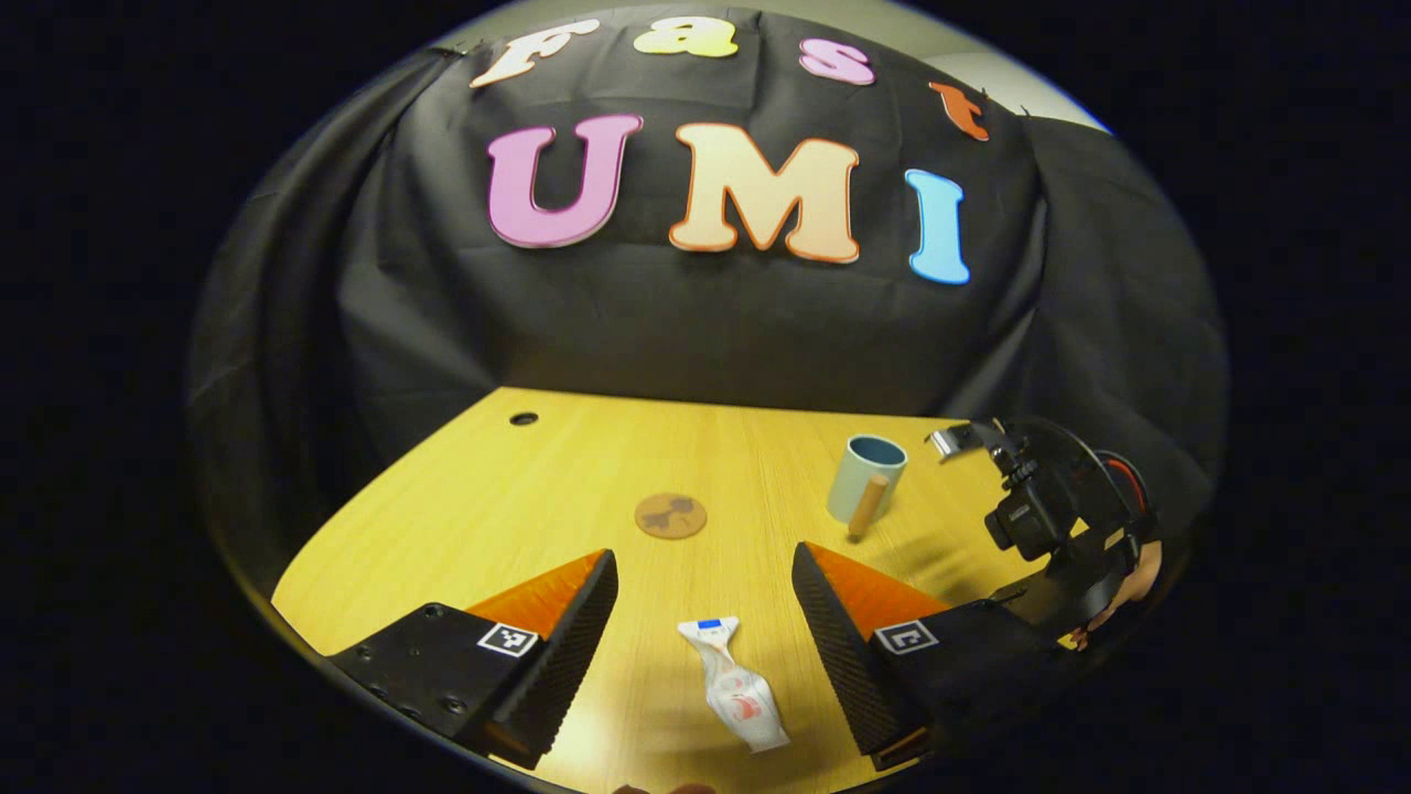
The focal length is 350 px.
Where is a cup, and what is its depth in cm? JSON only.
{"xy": [874, 450], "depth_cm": 39.6}
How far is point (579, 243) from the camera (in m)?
0.53
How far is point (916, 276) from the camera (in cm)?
55.4
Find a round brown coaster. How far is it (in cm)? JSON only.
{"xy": [668, 511], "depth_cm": 38.6}
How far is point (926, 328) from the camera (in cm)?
60.3
